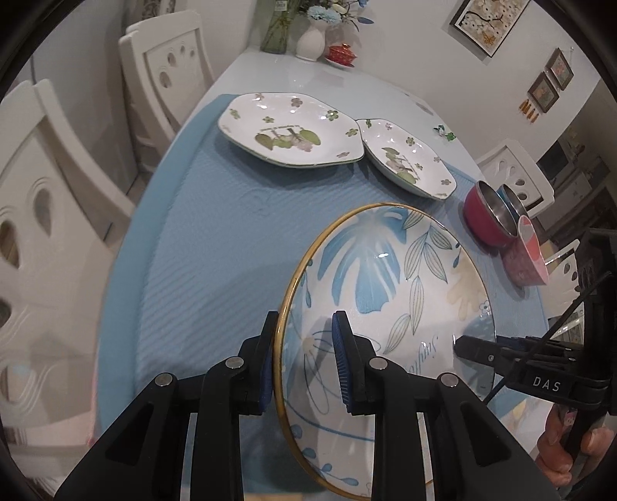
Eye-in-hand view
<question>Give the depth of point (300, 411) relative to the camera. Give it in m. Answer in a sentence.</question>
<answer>The picture puts point (300, 411) at a depth of 0.095 metres.</answer>
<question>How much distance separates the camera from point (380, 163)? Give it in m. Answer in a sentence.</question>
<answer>Point (380, 163) lies at roughly 0.266 metres from the camera.</answer>
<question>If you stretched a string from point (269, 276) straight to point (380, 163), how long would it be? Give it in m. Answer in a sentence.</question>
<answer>The actual distance between point (269, 276) and point (380, 163) is close to 0.195 metres.</answer>
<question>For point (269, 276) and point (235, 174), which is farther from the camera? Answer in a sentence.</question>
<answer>Of point (269, 276) and point (235, 174), the more remote from the camera is point (235, 174).</answer>
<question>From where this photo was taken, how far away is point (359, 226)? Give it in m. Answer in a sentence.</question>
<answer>In camera coordinates, point (359, 226) has a depth of 0.138 metres.</answer>
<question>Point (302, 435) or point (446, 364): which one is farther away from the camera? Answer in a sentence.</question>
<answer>Of point (302, 435) and point (446, 364), the more distant from the viewpoint is point (446, 364).</answer>
